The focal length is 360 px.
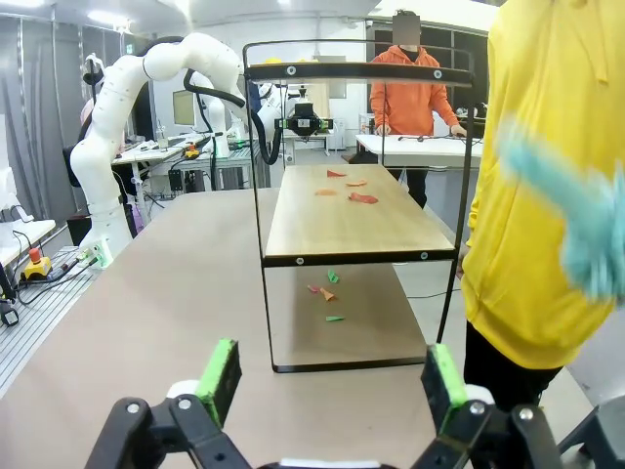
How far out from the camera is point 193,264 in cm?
73.2

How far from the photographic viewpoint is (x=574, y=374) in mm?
1115

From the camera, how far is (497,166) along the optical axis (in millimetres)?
482

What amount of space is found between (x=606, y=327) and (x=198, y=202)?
183.3cm

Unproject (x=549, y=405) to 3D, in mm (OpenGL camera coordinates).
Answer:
(945, -623, -1036)

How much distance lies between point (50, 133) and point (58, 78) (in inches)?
23.14

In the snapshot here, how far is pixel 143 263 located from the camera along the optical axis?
2.587 feet

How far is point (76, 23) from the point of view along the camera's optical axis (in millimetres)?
2779

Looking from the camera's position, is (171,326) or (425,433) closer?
(425,433)

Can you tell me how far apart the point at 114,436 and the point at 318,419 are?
0.954ft

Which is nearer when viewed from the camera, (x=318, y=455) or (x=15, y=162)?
(x=318, y=455)

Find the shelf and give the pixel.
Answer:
[346, 221]

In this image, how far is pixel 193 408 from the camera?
0.097m

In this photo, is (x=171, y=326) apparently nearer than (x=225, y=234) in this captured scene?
Yes

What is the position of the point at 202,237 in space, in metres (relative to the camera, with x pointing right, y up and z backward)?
(-0.248, 0.014, -0.859)

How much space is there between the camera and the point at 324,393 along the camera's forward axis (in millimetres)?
368

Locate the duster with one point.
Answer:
[576, 221]

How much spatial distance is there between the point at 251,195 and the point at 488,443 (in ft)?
3.500

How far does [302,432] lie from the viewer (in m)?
0.322
